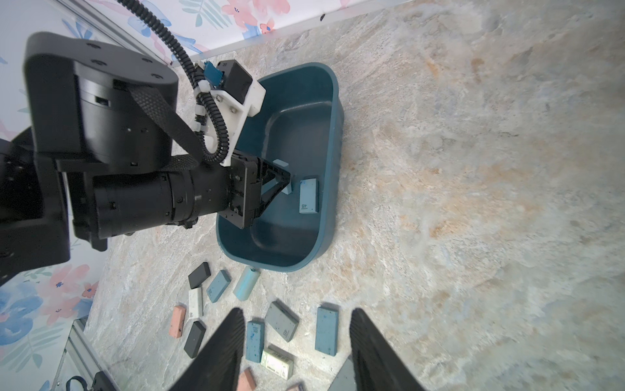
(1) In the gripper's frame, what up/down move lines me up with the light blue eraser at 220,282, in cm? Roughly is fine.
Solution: Go 19cm down.
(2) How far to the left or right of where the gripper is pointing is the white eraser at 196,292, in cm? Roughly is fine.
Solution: 18cm left, more or less.
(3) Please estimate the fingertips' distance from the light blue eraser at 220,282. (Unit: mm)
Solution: approx 300mm
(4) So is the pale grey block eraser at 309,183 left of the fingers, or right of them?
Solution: Going by the photo, right.
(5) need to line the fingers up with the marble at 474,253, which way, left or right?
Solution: The answer is right.
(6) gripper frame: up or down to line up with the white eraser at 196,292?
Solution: You'd move down.
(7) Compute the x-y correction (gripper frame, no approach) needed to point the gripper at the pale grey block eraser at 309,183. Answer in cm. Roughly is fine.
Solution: The gripper should go 1cm right and 4cm down.
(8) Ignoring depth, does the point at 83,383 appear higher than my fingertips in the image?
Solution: No.
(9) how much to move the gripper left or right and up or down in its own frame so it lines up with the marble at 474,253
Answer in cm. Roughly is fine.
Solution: It's 17cm right and 6cm down.
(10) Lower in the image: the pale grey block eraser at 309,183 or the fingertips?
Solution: The fingertips are lower in the image.
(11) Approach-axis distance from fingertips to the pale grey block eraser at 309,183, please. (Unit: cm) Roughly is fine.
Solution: I'd say 22cm.
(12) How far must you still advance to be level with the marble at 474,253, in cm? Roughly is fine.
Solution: 11cm along the approach axis.
